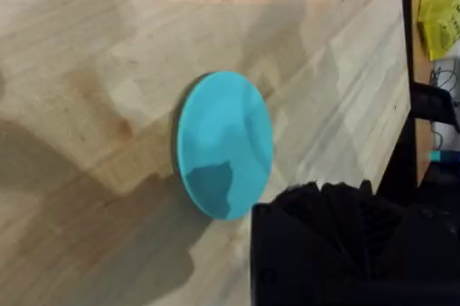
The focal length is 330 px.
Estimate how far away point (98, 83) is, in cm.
17.7
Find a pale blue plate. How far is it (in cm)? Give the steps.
Position in the image: (225, 132)
Edge pixels: (224, 71), (224, 218)
Span in pixels = 218 − 71 = 147 px
Real span ≈ 11.2 cm
Depth = focal length × real span ÷ span in pixels = 330 × 11.2 ÷ 147 = 25.1 cm
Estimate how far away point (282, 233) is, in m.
0.145
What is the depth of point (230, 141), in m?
0.261
